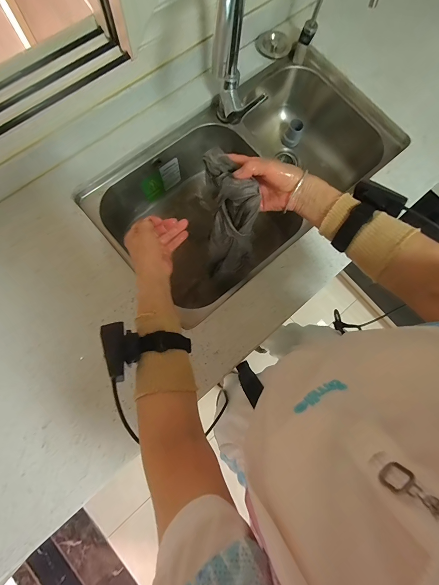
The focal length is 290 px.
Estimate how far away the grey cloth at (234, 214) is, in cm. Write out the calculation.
Endpoints: (219, 148), (234, 276)
Actual size ≈ 23.8 cm
Size in the image = √((234 − 219)² + (276 − 148)²) = 129 px
Distance from the camera = focal length × actual size ÷ size in the image = 290 × 23.8 ÷ 129 = 53.5 cm
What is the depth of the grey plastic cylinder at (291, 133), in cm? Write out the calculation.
Endpoints: (300, 119), (285, 147)
Actual size ≈ 9.6 cm
Size in the image = √((300 − 285)² + (147 − 119)²) = 32 px
Distance from the camera = focal length × actual size ÷ size in the image = 290 × 9.6 ÷ 32 = 87.0 cm
